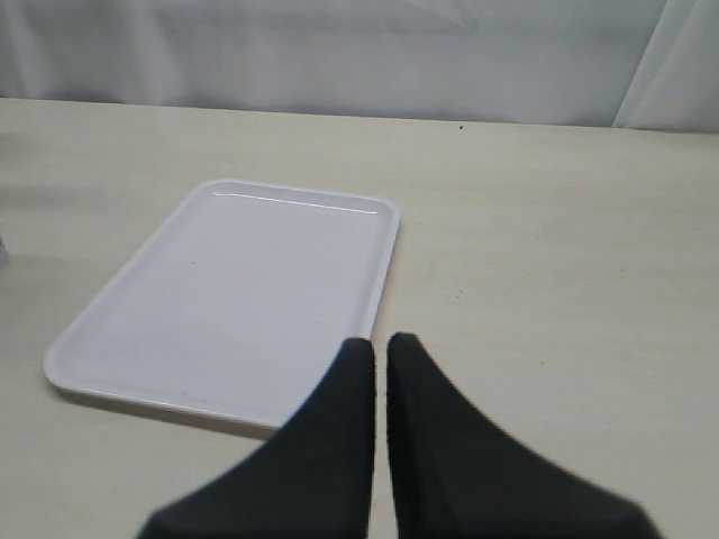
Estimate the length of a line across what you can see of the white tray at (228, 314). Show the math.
Real size ≈ 19.6 cm
Edges: (115, 277), (373, 321)
Size in the image = sqrt((373 - 115)^2 + (321 - 277)^2) = 262 px
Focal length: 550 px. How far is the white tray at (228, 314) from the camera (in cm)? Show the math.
Distance from the camera = focal length * real size / size in the image = 550 * 19.6 / 262 = 41.1 cm
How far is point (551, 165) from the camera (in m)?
0.597
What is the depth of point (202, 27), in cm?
64.8
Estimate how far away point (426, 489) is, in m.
0.062
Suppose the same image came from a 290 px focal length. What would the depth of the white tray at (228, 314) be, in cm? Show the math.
Distance from the camera = focal length * real size / size in the image = 290 * 19.6 / 262 = 21.7 cm
